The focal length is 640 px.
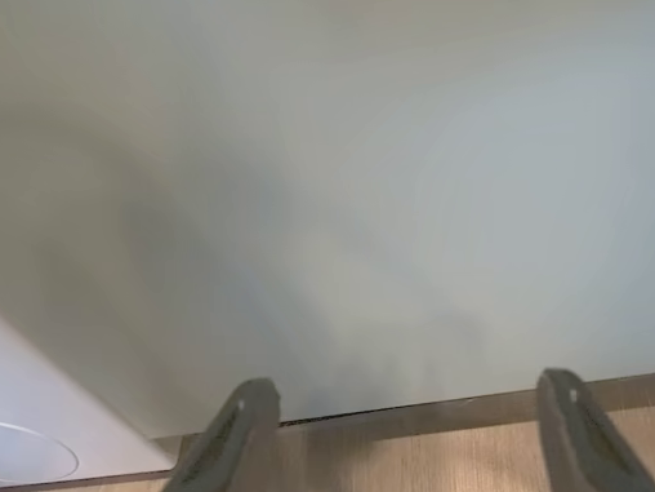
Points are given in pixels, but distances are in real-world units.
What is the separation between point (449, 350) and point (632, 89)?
177mm

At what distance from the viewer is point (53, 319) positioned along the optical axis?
340mm

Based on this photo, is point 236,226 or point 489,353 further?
point 489,353

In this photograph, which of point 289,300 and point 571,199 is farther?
point 289,300

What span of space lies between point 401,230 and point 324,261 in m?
0.04

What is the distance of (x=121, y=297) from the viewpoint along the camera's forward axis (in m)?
0.33

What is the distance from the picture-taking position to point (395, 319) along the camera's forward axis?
331 millimetres

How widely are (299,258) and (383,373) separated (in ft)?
0.36

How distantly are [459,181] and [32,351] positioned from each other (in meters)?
0.26

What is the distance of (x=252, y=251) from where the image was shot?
29.7 centimetres

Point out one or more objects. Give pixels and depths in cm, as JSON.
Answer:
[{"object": "cabinets", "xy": [423, 106], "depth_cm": 23.8}]

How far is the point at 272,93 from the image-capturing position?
0.24m

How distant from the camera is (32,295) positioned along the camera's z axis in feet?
1.06

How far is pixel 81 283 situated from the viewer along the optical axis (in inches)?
12.48

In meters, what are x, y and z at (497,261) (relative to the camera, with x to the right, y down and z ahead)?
(0.082, 0.008, 0.296)

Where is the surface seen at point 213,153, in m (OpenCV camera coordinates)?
(-0.044, -0.035, 0.257)

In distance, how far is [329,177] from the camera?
0.26 m

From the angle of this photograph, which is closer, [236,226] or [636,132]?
[636,132]
